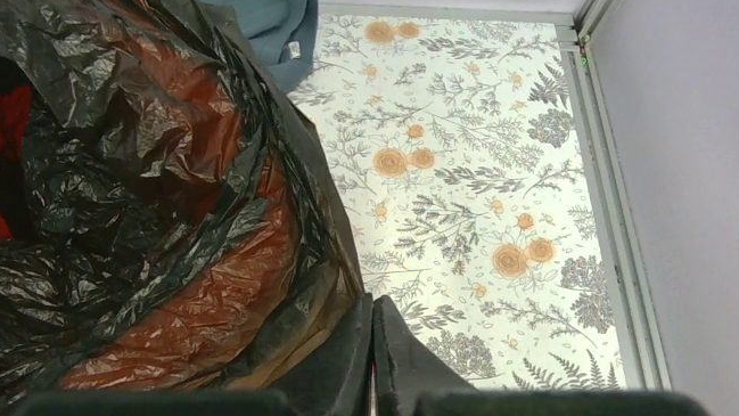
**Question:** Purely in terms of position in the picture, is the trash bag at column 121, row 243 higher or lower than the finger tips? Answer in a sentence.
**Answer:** In the picture, the trash bag at column 121, row 243 appears higher than the finger tips.

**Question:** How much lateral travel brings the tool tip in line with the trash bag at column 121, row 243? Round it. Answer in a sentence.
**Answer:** The arm's lateral step to align the jaws with the trash bag at column 121, row 243 is 0.11 m to the left.

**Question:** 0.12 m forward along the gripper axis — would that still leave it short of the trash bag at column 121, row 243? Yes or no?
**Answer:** no

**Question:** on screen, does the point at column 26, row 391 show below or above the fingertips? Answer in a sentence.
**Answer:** In the image, the point at column 26, row 391 is below the fingertips.

